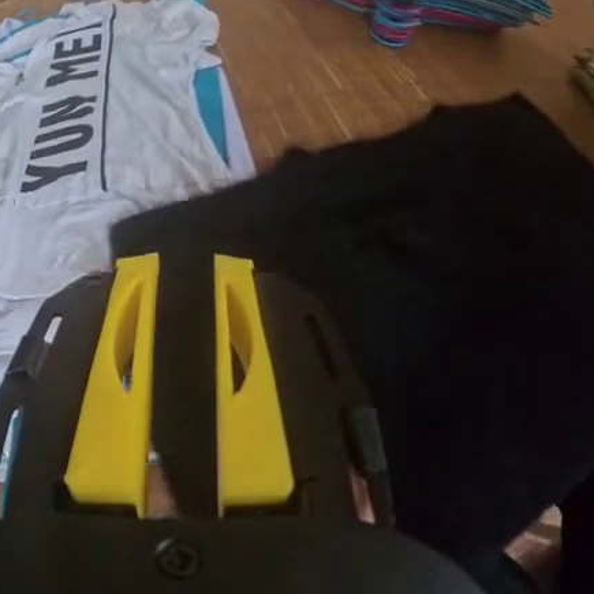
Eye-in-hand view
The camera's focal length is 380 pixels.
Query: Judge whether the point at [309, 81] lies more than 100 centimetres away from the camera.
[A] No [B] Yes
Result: A
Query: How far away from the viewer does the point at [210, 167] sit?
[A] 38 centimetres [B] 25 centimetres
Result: A
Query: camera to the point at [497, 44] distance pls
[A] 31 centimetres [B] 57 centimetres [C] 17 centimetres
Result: B
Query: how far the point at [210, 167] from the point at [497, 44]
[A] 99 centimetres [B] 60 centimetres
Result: B
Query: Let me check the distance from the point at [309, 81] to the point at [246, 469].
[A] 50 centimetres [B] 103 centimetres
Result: A
